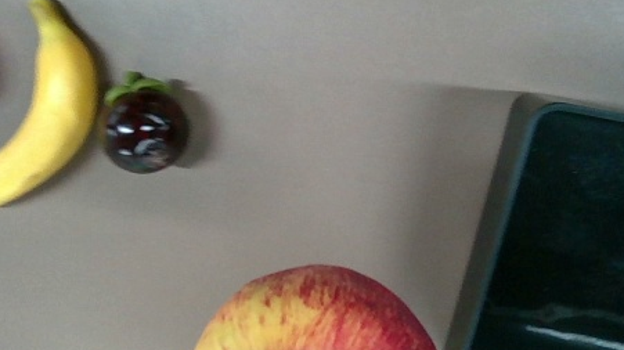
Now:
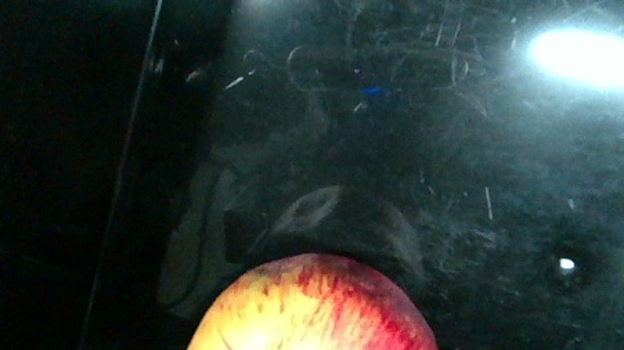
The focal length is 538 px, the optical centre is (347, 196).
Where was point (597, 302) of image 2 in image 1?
out of view
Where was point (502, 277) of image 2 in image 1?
out of view
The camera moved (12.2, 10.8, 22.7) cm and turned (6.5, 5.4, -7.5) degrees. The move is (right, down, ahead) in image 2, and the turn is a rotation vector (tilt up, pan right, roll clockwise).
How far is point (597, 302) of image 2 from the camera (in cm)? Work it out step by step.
In image 1: out of view, so can't triangulate
Estimated depth ≈ 17.4 cm
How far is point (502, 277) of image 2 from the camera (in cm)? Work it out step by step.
In image 1: out of view, so can't triangulate
Estimated depth ≈ 17.5 cm
